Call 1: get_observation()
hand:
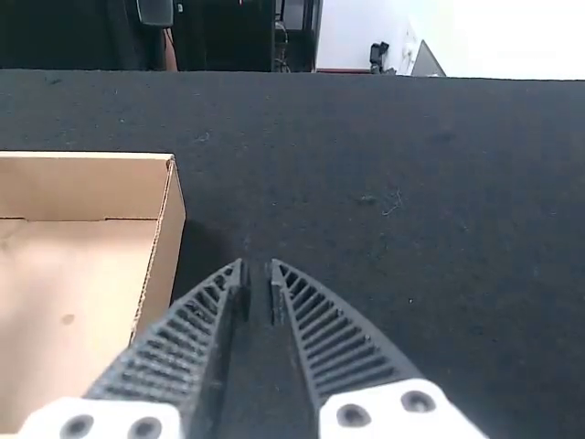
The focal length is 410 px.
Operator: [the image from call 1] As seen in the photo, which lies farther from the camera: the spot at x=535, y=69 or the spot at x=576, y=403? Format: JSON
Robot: {"answer": "spot at x=535, y=69"}
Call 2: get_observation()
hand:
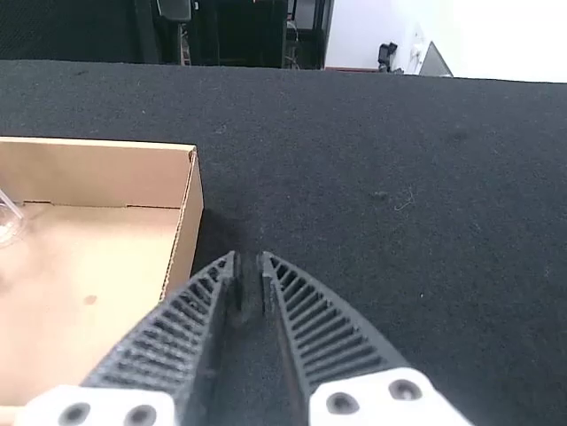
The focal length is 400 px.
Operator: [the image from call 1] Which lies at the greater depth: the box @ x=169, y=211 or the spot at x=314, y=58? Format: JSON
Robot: {"answer": "spot at x=314, y=58"}
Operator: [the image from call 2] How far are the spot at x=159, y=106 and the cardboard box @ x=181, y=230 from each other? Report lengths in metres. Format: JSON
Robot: {"answer_m": 0.204}
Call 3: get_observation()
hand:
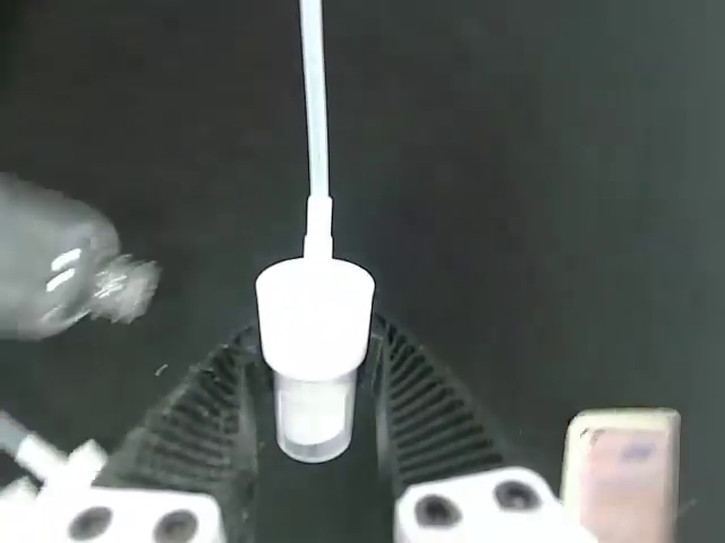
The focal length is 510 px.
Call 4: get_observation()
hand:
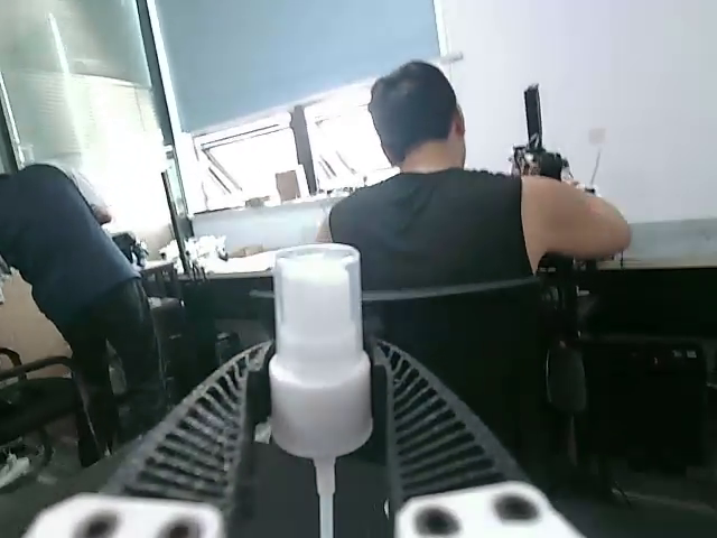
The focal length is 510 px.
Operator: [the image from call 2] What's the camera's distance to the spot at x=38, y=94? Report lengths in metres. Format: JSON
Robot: {"answer_m": 0.375}
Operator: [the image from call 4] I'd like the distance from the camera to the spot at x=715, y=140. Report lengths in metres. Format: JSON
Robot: {"answer_m": 1.540}
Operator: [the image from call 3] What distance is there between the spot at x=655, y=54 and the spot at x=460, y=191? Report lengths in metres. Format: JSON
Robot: {"answer_m": 0.162}
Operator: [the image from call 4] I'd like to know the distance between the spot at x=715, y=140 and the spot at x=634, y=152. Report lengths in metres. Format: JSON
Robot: {"answer_m": 0.221}
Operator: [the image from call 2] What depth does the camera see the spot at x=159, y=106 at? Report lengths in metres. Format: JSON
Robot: {"answer_m": 0.364}
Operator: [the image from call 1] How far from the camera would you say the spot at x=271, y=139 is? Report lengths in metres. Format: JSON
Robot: {"answer_m": 0.340}
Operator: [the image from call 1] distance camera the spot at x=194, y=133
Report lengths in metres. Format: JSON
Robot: {"answer_m": 0.344}
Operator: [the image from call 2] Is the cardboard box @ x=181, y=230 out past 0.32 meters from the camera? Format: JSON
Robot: {"answer": false}
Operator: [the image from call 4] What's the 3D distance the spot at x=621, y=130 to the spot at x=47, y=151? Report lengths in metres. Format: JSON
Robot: {"answer_m": 2.580}
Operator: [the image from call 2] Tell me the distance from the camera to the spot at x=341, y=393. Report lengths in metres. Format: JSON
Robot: {"answer_m": 0.080}
